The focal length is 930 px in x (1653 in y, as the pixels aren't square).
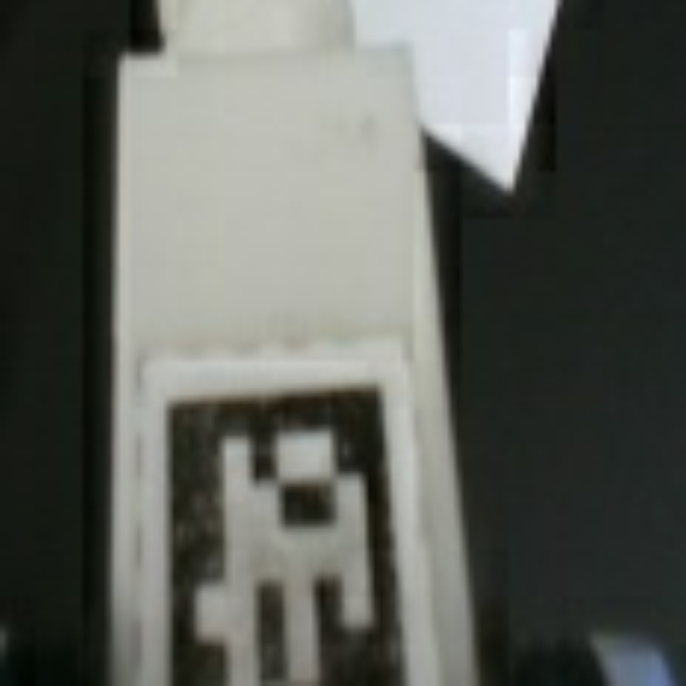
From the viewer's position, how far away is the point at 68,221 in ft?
0.68

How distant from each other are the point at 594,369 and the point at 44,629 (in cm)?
12.2

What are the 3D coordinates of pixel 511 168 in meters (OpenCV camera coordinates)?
(0.039, -0.023, 0.220)

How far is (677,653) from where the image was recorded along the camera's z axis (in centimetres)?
20.2

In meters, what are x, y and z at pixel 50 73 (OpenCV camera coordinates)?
(-0.069, -0.036, 0.213)

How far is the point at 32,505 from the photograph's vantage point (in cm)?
19.4

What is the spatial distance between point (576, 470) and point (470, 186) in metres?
0.04

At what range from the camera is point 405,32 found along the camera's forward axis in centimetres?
22.4

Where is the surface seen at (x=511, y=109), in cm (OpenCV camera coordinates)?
(3.9, -3.1, 22.3)

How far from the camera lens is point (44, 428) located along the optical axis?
197 millimetres

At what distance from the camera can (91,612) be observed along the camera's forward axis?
191 millimetres

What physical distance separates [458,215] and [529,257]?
0.054 feet

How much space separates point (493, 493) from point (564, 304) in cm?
3.0

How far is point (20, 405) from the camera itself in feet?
0.65

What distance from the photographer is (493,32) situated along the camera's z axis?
0.23 meters

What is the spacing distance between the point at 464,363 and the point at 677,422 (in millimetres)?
45

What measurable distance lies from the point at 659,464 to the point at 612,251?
0.092 feet

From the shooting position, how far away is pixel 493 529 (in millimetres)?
203
